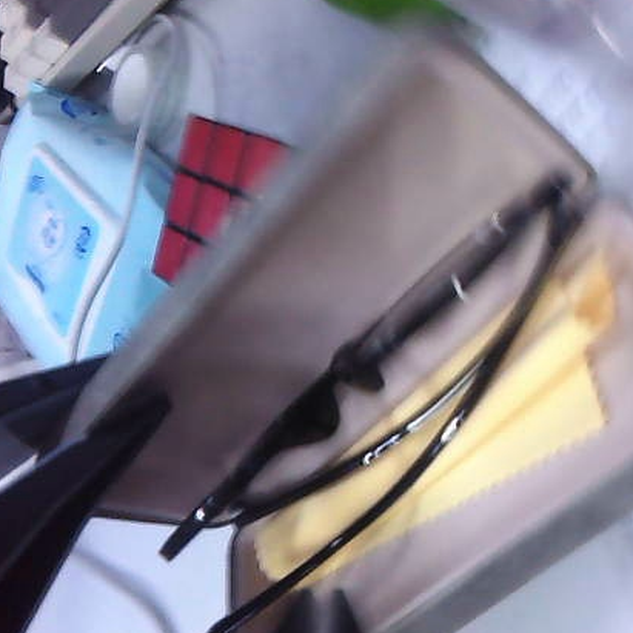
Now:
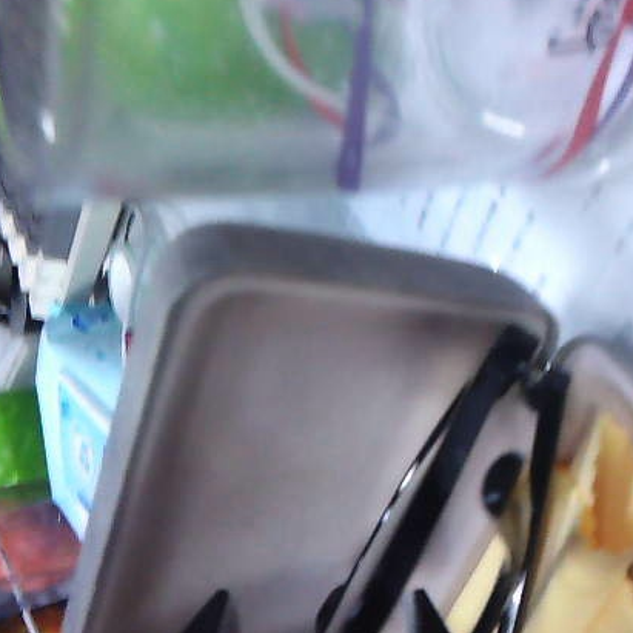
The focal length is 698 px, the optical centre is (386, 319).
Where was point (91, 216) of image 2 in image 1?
[123, 6]
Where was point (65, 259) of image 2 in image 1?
[71, 41]
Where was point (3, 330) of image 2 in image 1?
out of view
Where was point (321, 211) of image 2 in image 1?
hidden
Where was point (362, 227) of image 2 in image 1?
hidden
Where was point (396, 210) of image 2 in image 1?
hidden
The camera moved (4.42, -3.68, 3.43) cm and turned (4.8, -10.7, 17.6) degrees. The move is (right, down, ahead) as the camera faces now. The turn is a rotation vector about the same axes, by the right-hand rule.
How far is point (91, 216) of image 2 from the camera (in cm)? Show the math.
Match in image 1: (123, 6)
Lens distortion: small
Without the rotation = (123, 6) rotated by (-4.8, 10.7, -17.6) degrees = (202, 155)
Disparity in x = 202 - 91 = 111 px
Pixels from centre = 202 - 386 = -184 px
Depth = (focal length × move right - pixels from centre × move ahead) / disparity = (698 × 4.42 - (-184) × 3.43) / 111 = (3085.16 - (-631.12)) / 111 = 3716.28 / 111 = 33.5 cm
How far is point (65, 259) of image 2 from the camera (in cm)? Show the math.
Match in image 1: (71, 41)
Lens distortion: small
Without the rotation = (71, 41) rotated by (-4.8, 10.7, -17.6) degrees = (168, 201)
Disparity in x = 168 - 65 = 103 px
Pixels from centre = 168 - 386 = -218 px
Depth = (focal length × move right - pixels from centre × move ahead) / disparity = (698 × 4.42 - (-218) × 3.43) / 103 = (3085.16 - (-747.74)) / 103 = 3832.9 / 103 = 37.2 cm
